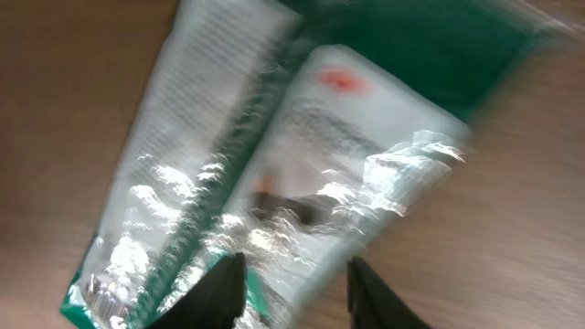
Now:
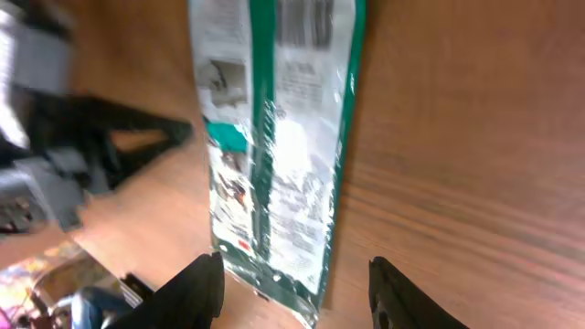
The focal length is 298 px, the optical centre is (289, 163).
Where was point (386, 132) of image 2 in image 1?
[389, 241]
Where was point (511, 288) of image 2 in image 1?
out of view
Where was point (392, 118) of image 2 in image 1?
[397, 225]
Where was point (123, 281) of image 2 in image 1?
out of view
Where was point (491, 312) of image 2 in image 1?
out of view
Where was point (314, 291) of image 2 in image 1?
out of view
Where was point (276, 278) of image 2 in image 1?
out of view
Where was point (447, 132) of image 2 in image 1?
[467, 243]
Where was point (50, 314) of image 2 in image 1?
out of view
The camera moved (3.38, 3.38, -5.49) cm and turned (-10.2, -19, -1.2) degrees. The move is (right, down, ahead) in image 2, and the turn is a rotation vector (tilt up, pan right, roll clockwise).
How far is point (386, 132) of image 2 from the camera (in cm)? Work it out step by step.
Same point in image 1: (389, 241)
Lens distortion: small
With the camera's turn undone = (389, 241) rotated by (10.2, 19, 1.2) degrees = (510, 199)
Disparity in x = 510 − 386 = 124 px
Pixels from centre = 510 − 289 = 221 px
Depth = (focal length × move right − pixels from centre × move ahead) / disparity = (298 × 3.38 − 221 × (-5.49)) / 124 = (1007.24 − (-1213.29)) / 124 = 2220.53 / 124 = 17.9 cm
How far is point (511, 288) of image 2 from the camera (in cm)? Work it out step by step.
Same point in image 1: out of view, so can't triangulate
Estimated depth ≈ 16.6 cm
